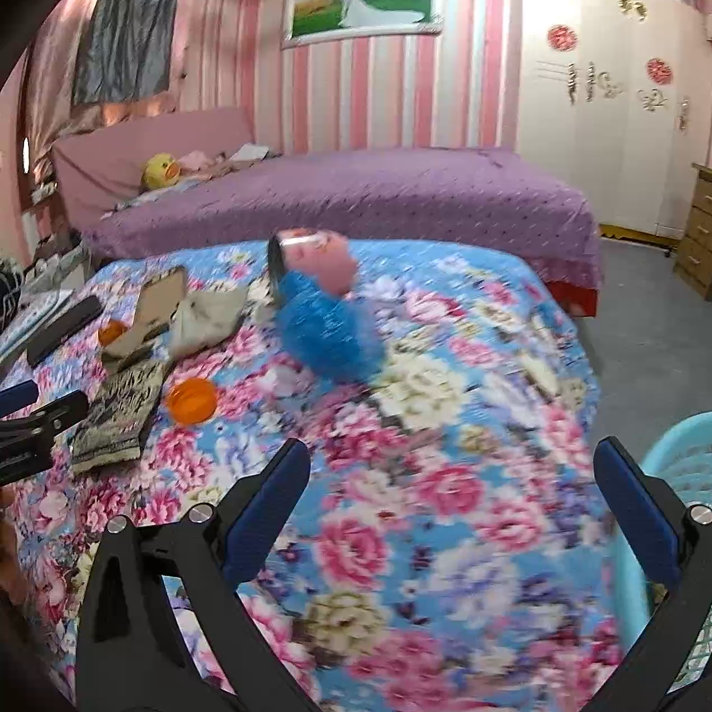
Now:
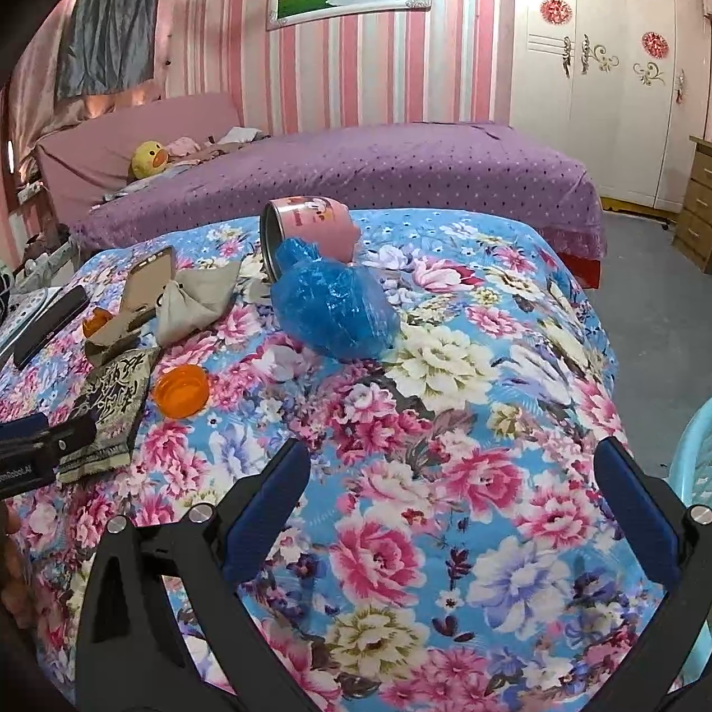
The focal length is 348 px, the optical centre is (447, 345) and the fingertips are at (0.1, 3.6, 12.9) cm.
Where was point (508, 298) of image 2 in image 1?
[489, 330]
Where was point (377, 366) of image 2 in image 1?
[365, 388]
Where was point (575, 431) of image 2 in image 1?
[536, 452]
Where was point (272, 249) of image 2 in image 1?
[278, 277]
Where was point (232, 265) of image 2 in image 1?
[240, 288]
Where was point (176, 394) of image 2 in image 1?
[187, 403]
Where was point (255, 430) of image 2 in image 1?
[256, 438]
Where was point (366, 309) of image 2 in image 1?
[358, 338]
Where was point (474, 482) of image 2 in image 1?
[441, 491]
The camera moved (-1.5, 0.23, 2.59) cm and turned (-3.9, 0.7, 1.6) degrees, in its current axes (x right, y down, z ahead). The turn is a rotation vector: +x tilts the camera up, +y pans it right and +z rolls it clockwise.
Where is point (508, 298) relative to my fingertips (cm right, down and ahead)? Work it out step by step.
Match in image 1: (489, 330)
Lens distortion: small
Corrected for the turn = (489, 330) rotated by (3.9, -0.7, -1.6) degrees = (484, 305)
Parallax in x = 484 - 508 = -24 px
Pixels from centre = 484 - 447 = 37 px
Depth = (focal length × move right - pixels from centre × move ahead) / parallax = (348 × (-1.5) - 37 × 2.59) / (-24) = (-522 - 95.83) / (-24) = -617.83 / (-24) = 25.7 cm
Right of the camera = (x - centre x) × depth / focal length = (508 - 447) × 25.7 / 348 = 4.5 cm
Down from the camera = (y - centre y) × depth / focal length = (298 - 345) × 25.7 / 348 = -3.5 cm
Offset = (right, down, depth) - fingertips = (4.5, -3.5, 25.7) - (0.1, 3.6, 12.9) = (4.4, -7.1, 12.8) cm
Is that point where the fingertips would close? no
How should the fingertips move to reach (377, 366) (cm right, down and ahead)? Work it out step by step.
Match in image 1: (365, 388)
Lens distortion: small
Corrected for the turn = (365, 388) rotated by (3.9, -0.7, -1.6) degrees = (362, 367)
Parallax in x = 362 - 377 = -15 px
Pixels from centre = 362 - 447 = -85 px
Depth = (focal length × move right - pixels from centre × move ahead) / parallax = (348 × (-1.5) - (-85) × 2.59) / (-15) = (-522 - (-220.15)) / (-15) = -301.85 / (-15) = 20.1 cm
Right of the camera ≈ -4.2 cm
Down from the camera ≈ 1.3 cm
Offset = (right, down, depth) - fingertips = (-4.2, 1.3, 20.1) - (0.1, 3.6, 12.9) = (-4.3, -2.3, 7.2) cm
Is that point where the fingertips would close? no
